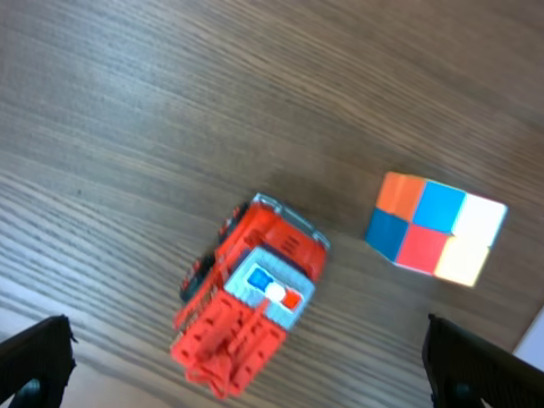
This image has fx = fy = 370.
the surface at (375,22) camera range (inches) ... 9.1
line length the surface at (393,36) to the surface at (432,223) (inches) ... 4.7
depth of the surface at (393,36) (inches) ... 9.2
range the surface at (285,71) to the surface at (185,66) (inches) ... 2.4
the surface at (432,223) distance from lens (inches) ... 8.0
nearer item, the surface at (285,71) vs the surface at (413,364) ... surface at (285,71)
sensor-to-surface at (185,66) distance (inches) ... 8.9
